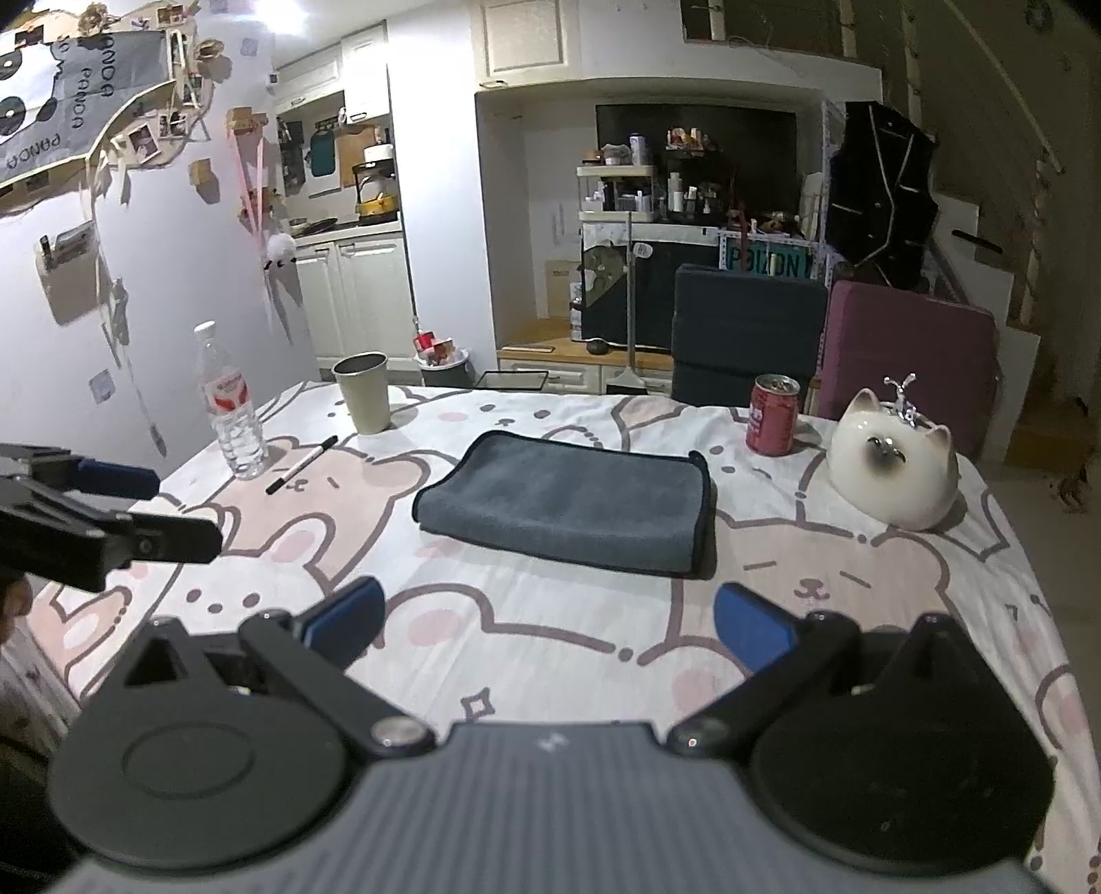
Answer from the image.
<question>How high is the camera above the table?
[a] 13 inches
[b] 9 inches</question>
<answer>[a]</answer>
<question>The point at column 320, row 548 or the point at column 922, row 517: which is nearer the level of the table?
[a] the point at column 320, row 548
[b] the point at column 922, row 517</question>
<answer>[a]</answer>
